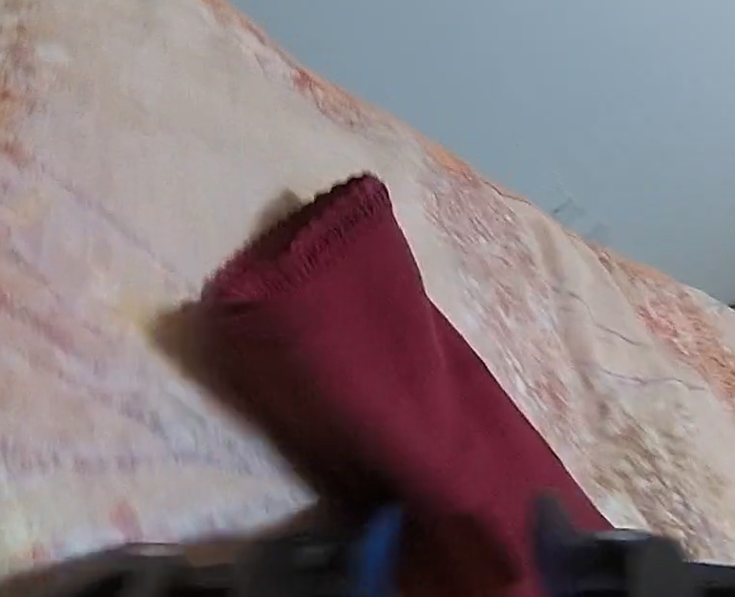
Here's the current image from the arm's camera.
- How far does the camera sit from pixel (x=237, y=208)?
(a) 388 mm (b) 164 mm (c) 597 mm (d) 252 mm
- (b)
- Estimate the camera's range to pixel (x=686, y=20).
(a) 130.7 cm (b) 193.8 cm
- (a)
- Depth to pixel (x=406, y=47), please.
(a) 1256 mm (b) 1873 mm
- (a)
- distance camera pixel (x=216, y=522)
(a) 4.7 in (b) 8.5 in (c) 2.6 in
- (a)
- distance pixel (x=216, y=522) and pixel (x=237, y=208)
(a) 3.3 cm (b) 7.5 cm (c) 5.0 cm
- (b)
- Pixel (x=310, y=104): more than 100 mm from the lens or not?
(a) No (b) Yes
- (b)
